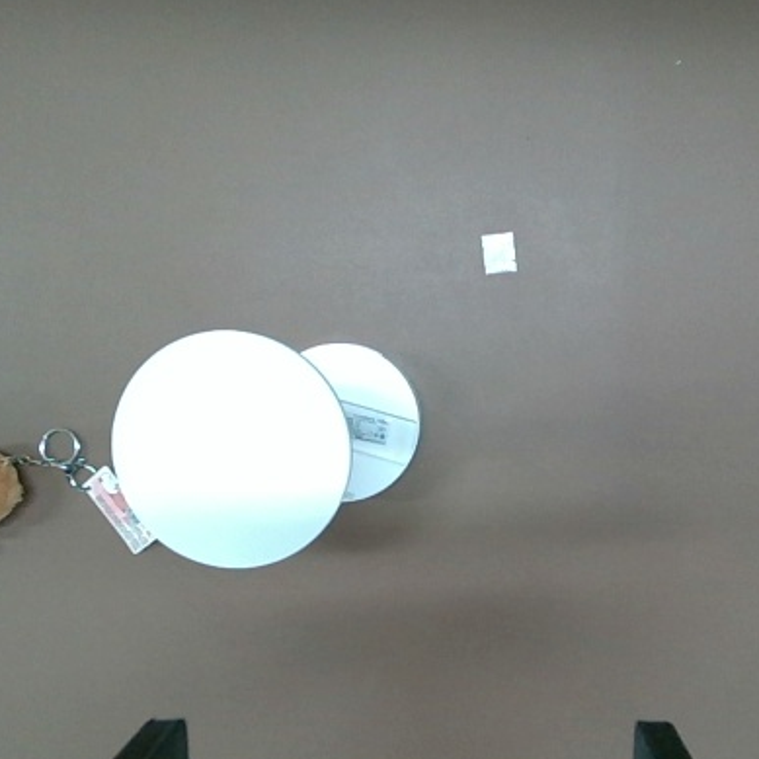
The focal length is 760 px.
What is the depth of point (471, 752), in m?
0.630
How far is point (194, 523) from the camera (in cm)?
37.4
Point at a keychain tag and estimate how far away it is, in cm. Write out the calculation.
Location: (100, 488)
Edge pixels: (94, 474), (144, 549)
Size in pixels = √((144 - 94)² + (549 - 474)²) = 90 px
Actual size ≈ 7.1 cm
Depth = focal length · actual size / size in pixels = 760 · 7.1 / 90 = 60.0 cm
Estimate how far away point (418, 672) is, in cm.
62.0
